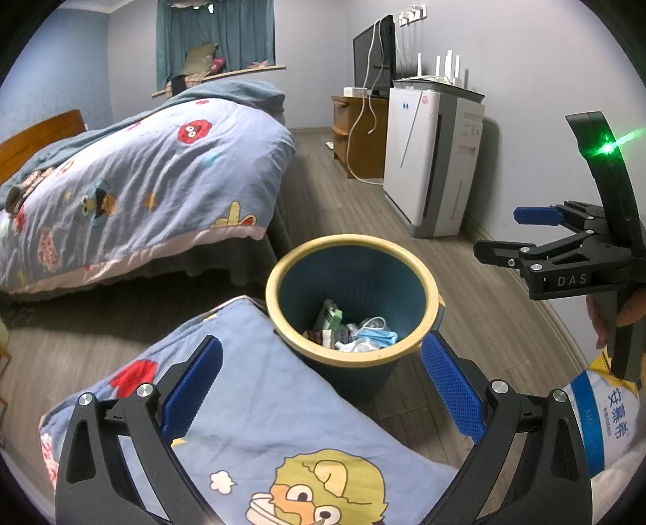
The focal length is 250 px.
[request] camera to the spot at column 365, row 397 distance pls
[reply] 18.6in.
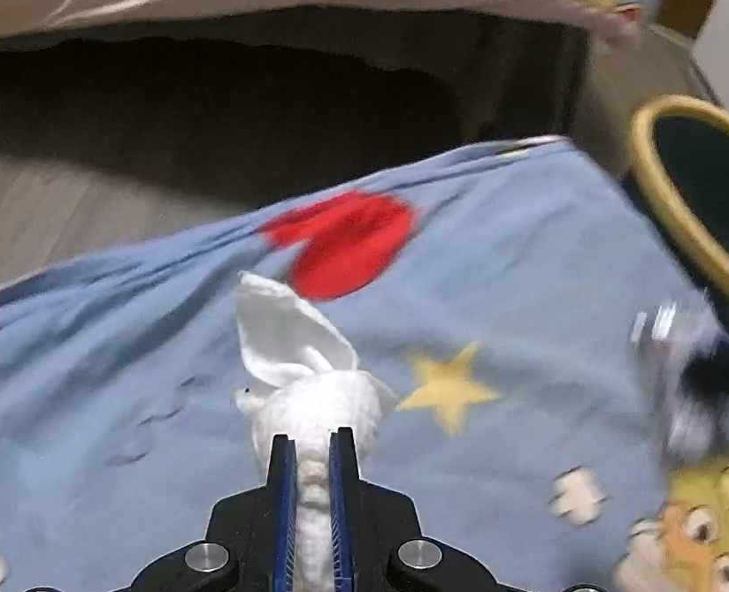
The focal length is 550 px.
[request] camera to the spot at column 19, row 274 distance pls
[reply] 21.0in.
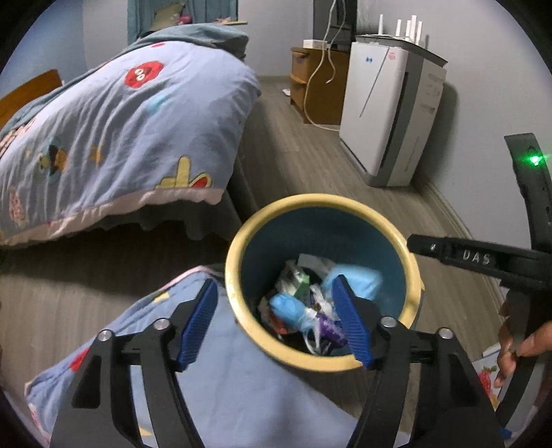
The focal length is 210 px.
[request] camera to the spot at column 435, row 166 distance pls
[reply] 26.9in.
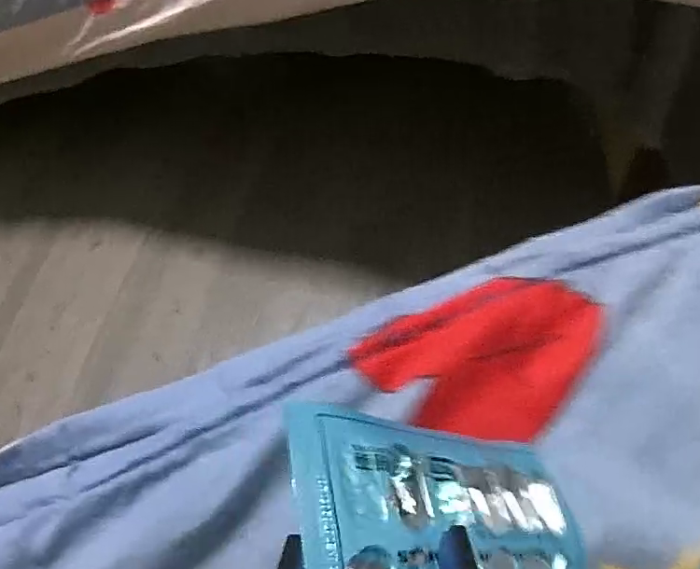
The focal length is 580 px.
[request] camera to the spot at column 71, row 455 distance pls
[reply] 6.8in.
